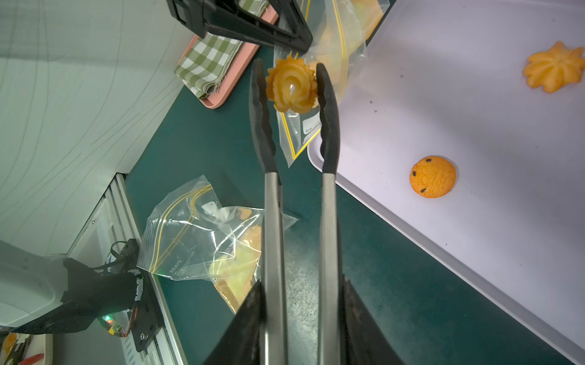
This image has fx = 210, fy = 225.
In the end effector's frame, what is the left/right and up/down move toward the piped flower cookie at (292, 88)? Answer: left: 0.2 inches, up: 3.1 inches
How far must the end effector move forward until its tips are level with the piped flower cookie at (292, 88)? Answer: 2.6 inches
